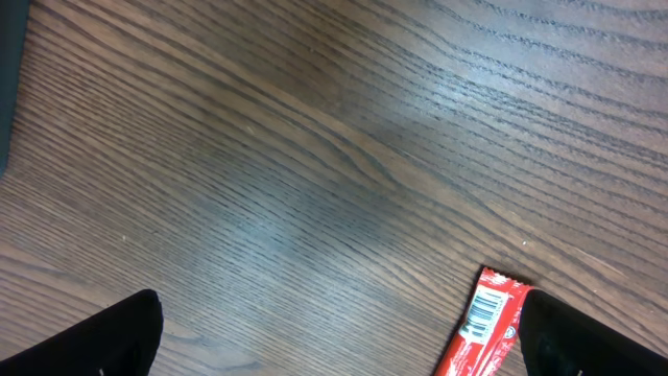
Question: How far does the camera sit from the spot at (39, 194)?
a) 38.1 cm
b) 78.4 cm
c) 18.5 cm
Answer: c

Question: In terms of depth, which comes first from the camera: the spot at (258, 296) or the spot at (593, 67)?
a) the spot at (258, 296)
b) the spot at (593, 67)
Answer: b

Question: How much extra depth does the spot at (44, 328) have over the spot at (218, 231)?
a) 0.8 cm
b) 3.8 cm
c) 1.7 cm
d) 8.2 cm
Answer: b

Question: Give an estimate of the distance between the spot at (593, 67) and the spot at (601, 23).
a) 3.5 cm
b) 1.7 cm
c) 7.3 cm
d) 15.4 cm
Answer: b

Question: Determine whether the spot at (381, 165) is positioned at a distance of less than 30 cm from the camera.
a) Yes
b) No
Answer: a

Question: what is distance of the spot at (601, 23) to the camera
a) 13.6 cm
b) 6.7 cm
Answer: a

